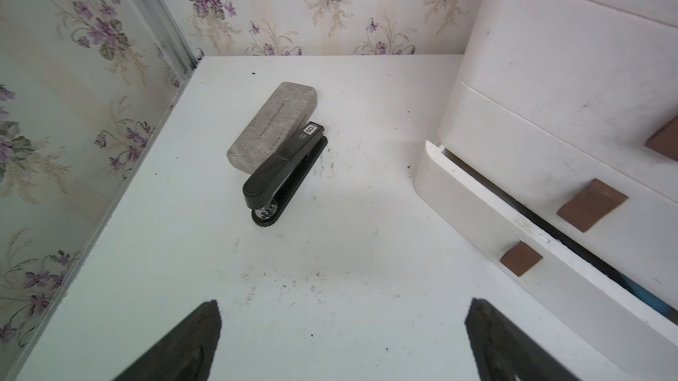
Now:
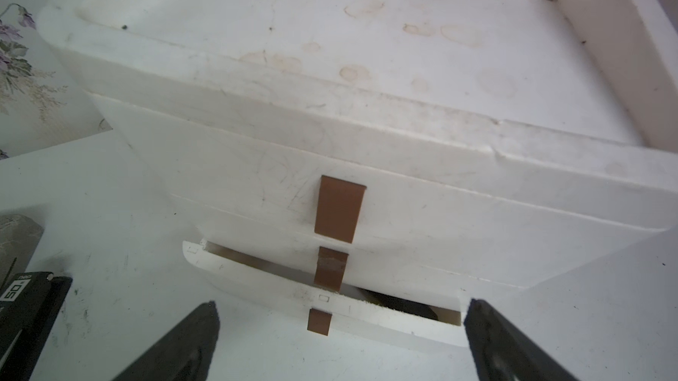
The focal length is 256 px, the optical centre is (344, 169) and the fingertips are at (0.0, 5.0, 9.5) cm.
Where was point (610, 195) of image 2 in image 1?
out of view
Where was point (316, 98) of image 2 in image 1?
out of view
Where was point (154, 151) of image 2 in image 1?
[510, 39]
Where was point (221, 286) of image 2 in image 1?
[426, 192]
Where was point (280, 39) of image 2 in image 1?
out of view
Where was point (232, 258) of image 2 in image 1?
[462, 168]
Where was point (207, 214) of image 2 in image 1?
[482, 119]
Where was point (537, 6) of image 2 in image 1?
out of view
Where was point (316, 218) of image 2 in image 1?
[649, 137]
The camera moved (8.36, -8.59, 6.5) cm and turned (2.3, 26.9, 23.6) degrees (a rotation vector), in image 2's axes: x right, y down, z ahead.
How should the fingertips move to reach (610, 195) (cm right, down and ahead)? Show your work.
Match in image 1: out of view, so can't triangulate
Estimated depth ≈ 8.5 cm
Right of the camera = (x − centre x) × depth / focal length = (610 − 344) × 8.5 / 256 = 8.8 cm
Down from the camera = (y − centre y) × depth / focal length = (195 − 169) × 8.5 / 256 = 0.9 cm
Offset = (right, down, depth) − fingertips = (8.8, 0.9, 8.5) − (0.0, 5.0, 9.5) = (8.8, -4.1, -1.0) cm
Would the fingertips close on that exact spot? no
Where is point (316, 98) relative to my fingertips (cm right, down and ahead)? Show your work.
Match in image 1: out of view, so can't triangulate
Estimated depth ≈ 9.3 cm
Right of the camera ≈ -1.0 cm
Down from the camera ≈ -2.4 cm
Offset = (right, down, depth) − fingertips = (-1.0, -2.4, 9.3) − (0.0, 5.0, 9.5) = (-1.0, -7.4, -0.2) cm
Would the fingertips close on that exact spot? no
